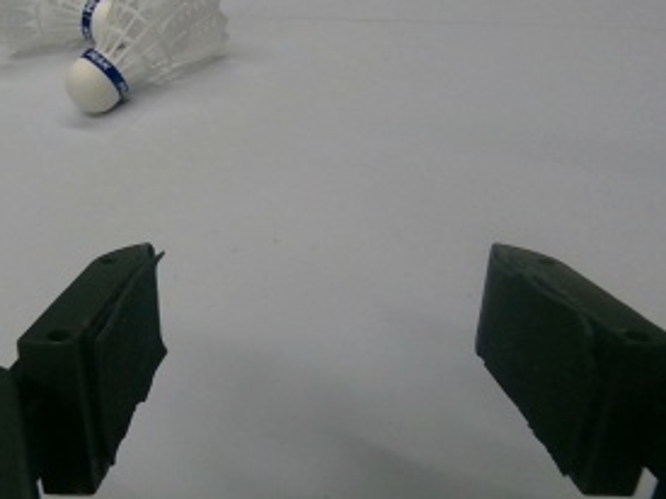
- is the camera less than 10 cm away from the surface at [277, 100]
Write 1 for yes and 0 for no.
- 0
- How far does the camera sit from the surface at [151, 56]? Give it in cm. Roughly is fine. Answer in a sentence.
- The surface at [151, 56] sits about 25 cm away.
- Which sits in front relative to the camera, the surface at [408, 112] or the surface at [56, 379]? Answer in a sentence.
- The surface at [56, 379] is nearer.
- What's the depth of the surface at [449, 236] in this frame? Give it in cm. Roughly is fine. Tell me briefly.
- Looks like 18 cm.
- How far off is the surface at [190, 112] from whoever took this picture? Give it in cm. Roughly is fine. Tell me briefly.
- Somewhere near 24 cm.
